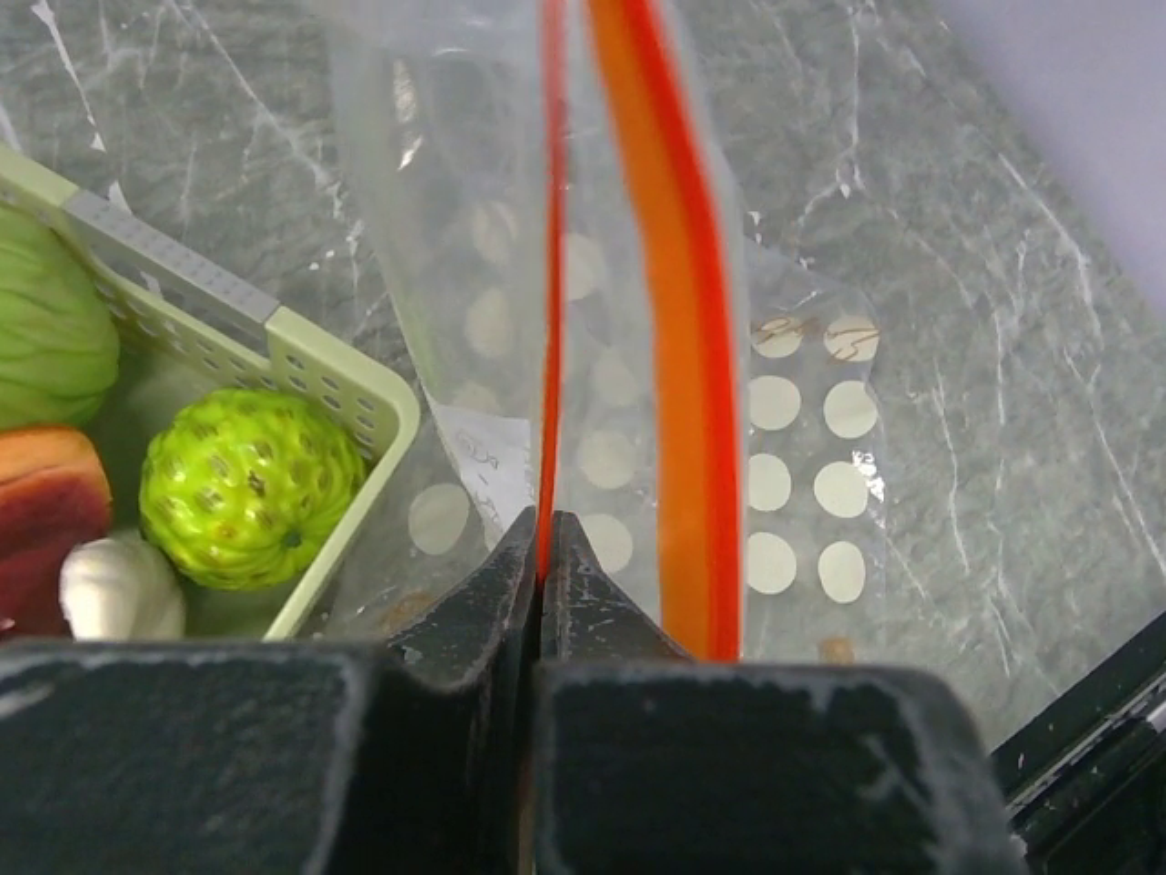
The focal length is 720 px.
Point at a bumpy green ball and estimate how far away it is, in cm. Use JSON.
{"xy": [252, 474], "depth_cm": 23.1}
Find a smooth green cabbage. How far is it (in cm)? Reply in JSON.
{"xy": [59, 336], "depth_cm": 22.9}
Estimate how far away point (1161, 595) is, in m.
0.419
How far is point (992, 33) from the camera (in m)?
0.568
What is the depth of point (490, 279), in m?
0.369
